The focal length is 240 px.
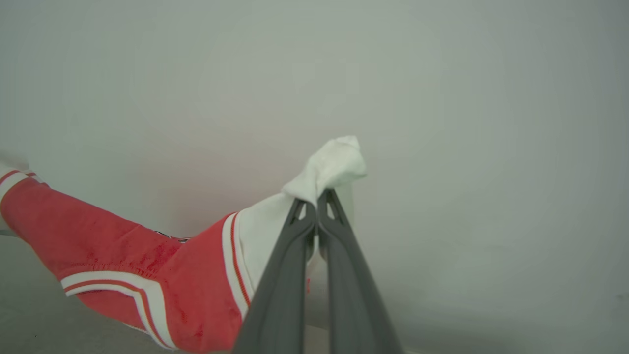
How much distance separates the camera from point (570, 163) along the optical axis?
25.4 centimetres

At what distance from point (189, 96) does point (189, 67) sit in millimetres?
35

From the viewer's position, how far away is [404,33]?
22.6 centimetres

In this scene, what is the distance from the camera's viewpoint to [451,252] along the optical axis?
34.6 centimetres

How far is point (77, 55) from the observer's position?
0.983ft

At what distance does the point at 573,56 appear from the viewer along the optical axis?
20.8 cm

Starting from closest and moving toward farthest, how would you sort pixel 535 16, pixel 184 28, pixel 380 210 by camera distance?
pixel 535 16
pixel 184 28
pixel 380 210

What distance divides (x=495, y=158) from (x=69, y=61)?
0.552m

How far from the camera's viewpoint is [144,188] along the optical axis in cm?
39.7

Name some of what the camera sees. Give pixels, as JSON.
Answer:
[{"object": "counter", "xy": [30, 319]}]

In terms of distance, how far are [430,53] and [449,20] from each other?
3.0 cm

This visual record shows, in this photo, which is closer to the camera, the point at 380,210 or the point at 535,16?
the point at 535,16

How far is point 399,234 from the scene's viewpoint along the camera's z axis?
1.135ft

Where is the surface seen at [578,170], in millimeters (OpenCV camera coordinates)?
(298, -4, 256)

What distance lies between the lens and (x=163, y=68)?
287 millimetres

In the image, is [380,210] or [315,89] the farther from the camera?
[380,210]

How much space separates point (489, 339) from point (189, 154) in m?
0.602

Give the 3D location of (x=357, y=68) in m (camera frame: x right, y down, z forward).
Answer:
(0.046, -0.110, 0.249)
